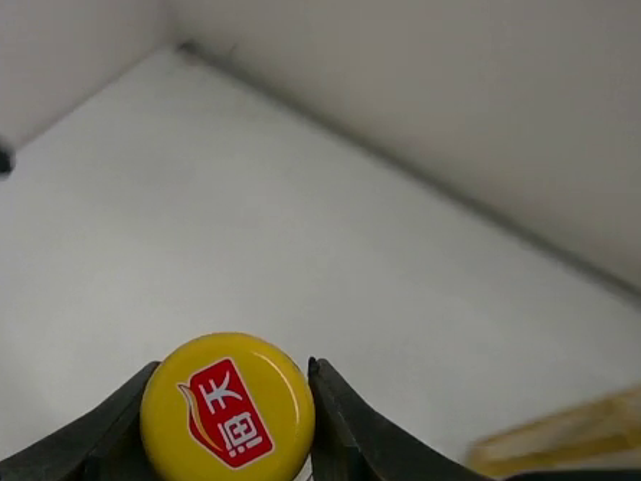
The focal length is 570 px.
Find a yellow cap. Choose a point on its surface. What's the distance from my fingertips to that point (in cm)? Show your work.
Where the fingertips would meet: pixel (240, 374), depth ≈ 14.9 cm
Yellow cap: pixel (226, 415), depth ≈ 10.4 cm
Forward = object depth − fingertip depth = 10.4 − 14.9 = -4.5 cm
Right of the fingertips ≈ -0.1 cm
Down from the fingertips ≈ 0.2 cm
Total distance = √(forward² + right² + down²) = √((-4.5)² + (-0.1)² + 0.2²) = 4.5 cm
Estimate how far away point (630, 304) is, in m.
0.501
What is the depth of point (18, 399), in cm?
52.0
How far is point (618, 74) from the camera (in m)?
0.398
